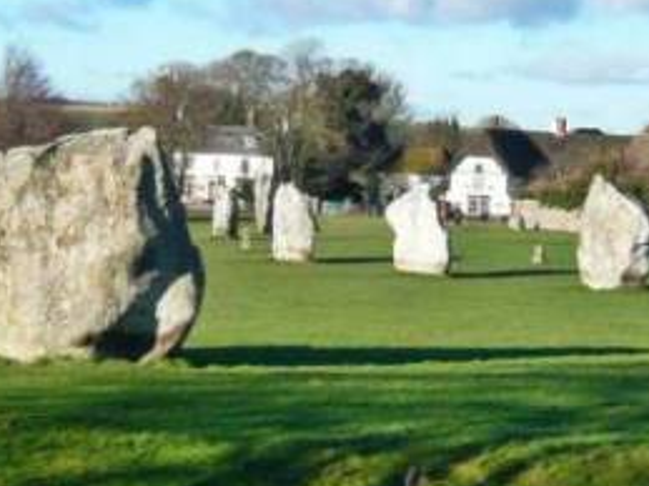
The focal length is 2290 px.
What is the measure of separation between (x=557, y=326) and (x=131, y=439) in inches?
831

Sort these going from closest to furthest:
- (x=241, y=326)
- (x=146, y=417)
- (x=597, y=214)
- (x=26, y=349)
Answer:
(x=146, y=417), (x=26, y=349), (x=241, y=326), (x=597, y=214)

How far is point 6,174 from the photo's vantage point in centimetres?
2389

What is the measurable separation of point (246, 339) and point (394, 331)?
3.35 meters

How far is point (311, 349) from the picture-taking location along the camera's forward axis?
30.8 m

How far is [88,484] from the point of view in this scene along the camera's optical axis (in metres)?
16.1

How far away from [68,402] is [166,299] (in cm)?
483

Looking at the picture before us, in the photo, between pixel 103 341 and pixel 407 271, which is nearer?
pixel 103 341

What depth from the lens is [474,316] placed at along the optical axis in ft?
133

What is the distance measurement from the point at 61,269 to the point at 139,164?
140 centimetres

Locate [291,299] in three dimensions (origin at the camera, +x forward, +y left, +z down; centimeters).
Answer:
(4577, 65, 112)

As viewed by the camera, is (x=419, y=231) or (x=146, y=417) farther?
(x=419, y=231)

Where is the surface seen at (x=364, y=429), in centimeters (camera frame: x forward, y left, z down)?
(1764, -31, 144)

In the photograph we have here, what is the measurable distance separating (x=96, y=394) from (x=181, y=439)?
2957 mm

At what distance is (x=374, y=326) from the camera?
36.7 m

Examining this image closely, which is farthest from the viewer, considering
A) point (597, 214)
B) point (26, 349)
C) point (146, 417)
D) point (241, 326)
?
point (597, 214)

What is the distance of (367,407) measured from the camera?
1923 centimetres

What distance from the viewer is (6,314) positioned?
23.6 m

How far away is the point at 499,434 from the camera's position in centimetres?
1747

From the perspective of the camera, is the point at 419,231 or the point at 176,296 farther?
the point at 419,231

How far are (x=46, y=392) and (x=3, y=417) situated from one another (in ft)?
6.62

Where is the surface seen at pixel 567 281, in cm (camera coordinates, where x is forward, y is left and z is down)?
(5492, -584, 93)

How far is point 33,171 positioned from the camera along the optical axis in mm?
23814
